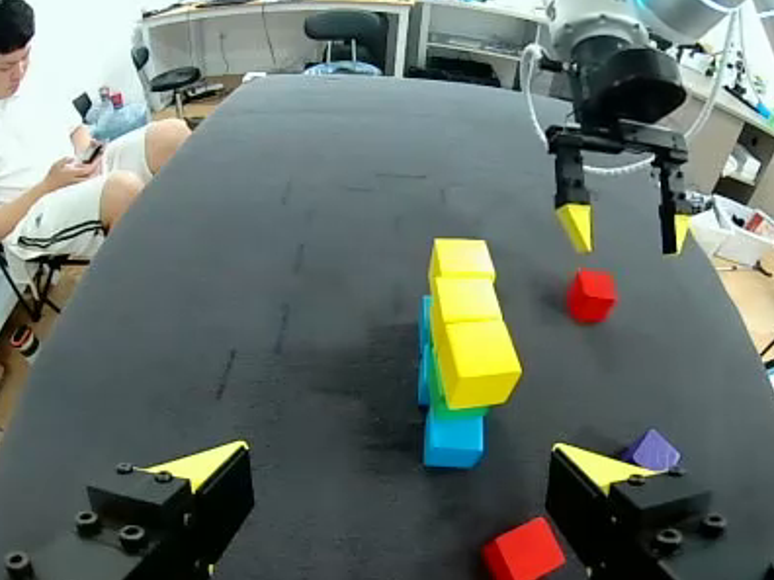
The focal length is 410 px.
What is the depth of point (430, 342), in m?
0.257
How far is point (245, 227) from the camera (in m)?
0.368
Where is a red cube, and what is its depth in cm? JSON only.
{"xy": [520, 555], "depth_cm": 17.2}
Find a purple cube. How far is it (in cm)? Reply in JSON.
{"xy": [649, 452], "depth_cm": 21.1}
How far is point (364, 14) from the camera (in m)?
1.413
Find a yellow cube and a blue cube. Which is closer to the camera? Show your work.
Yellow cube: at (477, 358), depth ≈ 18.2 cm
Blue cube: at (450, 436), depth ≈ 21.6 cm
Compare the depths: 18.2 < 21.6
Answer: yellow cube
